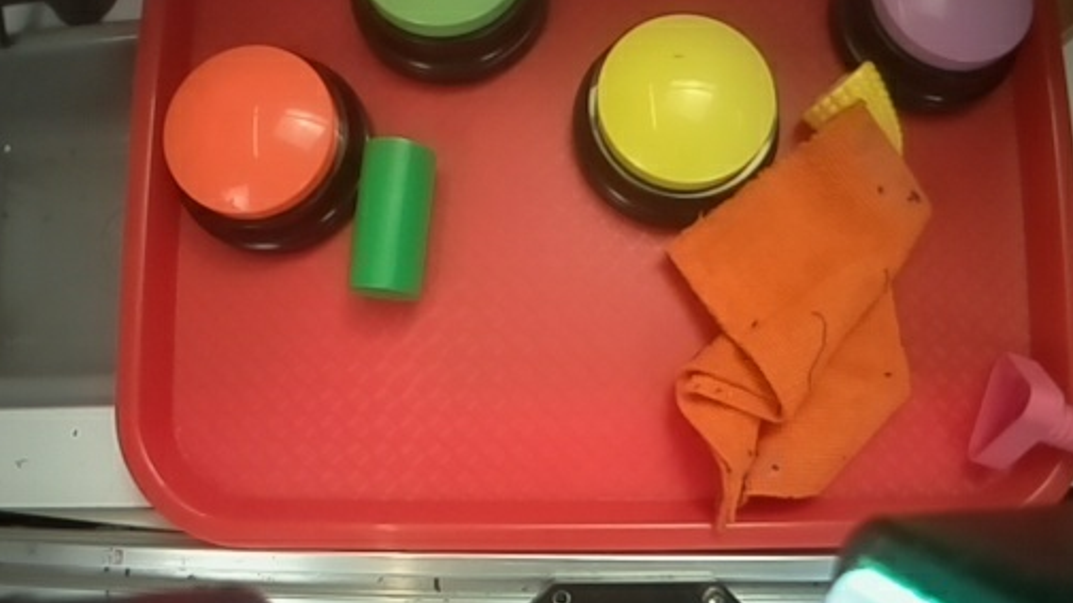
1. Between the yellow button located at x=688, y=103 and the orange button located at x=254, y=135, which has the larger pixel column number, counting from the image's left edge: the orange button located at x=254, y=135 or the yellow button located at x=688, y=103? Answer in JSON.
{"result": "the yellow button"}
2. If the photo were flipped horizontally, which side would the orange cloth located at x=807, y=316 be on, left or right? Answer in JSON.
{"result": "left"}
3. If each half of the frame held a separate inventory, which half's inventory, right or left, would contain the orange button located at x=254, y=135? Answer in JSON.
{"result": "left"}
